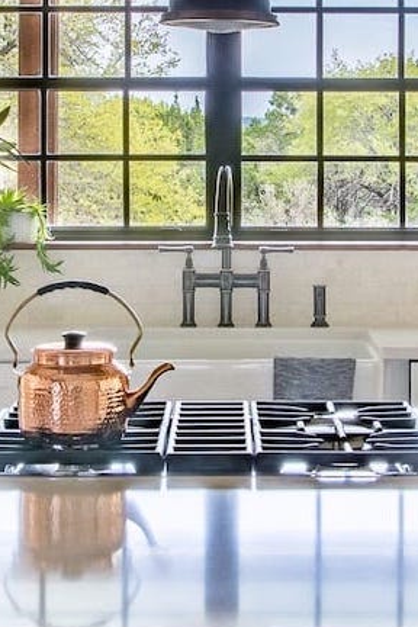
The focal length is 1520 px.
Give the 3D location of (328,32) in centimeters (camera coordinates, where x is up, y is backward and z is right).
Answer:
(99, -528, 42)

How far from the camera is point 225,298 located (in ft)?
16.6

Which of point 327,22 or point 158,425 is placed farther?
point 327,22

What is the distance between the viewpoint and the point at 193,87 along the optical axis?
5.30 meters

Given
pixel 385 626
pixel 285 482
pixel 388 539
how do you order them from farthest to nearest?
1. pixel 285 482
2. pixel 388 539
3. pixel 385 626

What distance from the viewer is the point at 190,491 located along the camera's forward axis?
2480 mm

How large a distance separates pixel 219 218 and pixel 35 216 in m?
0.63

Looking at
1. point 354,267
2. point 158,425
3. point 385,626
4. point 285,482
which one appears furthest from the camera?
point 354,267

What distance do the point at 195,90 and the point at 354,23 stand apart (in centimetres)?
61

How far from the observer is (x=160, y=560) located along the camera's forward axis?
204 centimetres

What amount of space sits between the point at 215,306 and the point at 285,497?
2.76 metres

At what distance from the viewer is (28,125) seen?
17.5 ft

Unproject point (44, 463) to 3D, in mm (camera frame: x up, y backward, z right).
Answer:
(-256, -2630, -282)

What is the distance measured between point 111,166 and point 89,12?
1.81 feet

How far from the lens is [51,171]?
211 inches

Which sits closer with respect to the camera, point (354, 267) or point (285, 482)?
point (285, 482)

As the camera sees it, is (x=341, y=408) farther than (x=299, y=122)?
No

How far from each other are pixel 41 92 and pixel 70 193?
0.37 metres

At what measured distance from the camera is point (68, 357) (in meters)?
2.66

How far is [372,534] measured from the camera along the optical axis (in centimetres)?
217

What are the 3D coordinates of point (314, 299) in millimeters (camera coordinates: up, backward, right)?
(48, -5167, 358)

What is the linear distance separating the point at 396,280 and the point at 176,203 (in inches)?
32.2

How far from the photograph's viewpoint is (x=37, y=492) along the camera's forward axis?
2479 millimetres
